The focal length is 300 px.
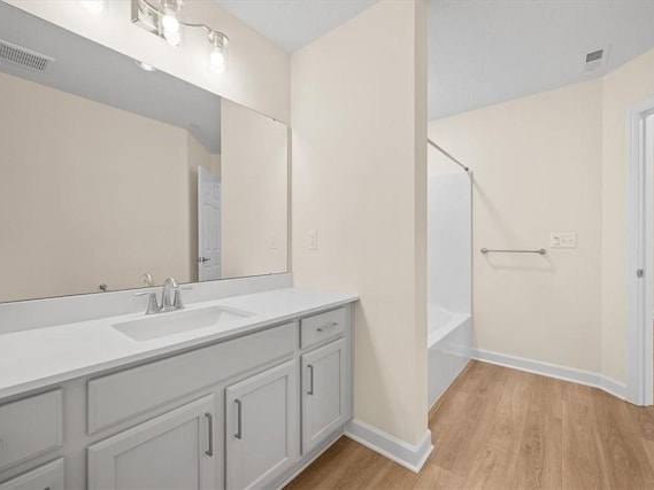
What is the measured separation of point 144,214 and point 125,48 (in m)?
0.72

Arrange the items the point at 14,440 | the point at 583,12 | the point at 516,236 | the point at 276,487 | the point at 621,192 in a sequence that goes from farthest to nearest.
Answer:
the point at 516,236
the point at 621,192
the point at 583,12
the point at 276,487
the point at 14,440

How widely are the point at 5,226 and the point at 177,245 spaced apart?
594 millimetres

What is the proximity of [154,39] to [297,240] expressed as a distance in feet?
4.14

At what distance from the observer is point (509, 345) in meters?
2.65

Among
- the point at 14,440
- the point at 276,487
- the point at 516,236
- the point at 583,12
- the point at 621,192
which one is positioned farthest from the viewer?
the point at 516,236

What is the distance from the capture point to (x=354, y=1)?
63.2 inches

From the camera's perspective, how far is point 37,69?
1.17 m

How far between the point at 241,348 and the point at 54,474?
553mm

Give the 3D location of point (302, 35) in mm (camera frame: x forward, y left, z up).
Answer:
(1887, 146, 1300)

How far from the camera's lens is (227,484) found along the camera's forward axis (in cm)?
111

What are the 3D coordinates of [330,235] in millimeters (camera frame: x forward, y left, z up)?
(1846, -24, 56)

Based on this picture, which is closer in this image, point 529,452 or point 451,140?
point 529,452

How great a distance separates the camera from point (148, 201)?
1460mm

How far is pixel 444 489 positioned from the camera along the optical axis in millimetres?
1348

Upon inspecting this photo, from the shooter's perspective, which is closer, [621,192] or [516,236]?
[621,192]

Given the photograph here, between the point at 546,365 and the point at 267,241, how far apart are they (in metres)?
2.49

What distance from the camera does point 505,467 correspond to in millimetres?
1466

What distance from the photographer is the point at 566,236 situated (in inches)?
94.0

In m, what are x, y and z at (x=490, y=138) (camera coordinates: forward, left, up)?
(2.74, -1.50, 0.98)

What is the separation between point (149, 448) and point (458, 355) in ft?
7.31

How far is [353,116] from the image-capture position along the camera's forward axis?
172cm

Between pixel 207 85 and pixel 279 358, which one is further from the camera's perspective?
pixel 207 85
